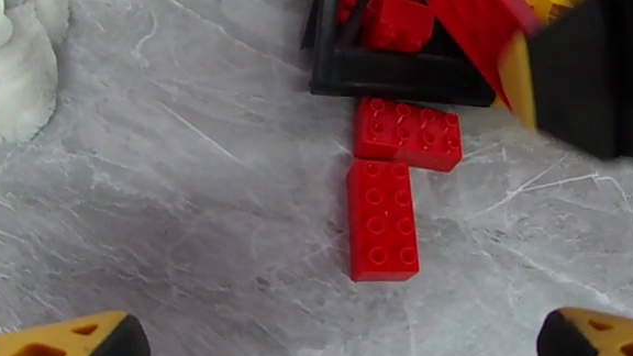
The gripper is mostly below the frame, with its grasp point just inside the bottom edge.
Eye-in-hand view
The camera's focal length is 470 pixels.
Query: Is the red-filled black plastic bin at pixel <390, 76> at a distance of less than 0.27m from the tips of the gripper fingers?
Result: Yes
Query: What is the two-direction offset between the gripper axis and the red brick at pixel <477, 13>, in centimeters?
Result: The gripper should go 5.7cm to the right and 3.4cm up.
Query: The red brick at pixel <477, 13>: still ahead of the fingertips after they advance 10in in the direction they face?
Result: No
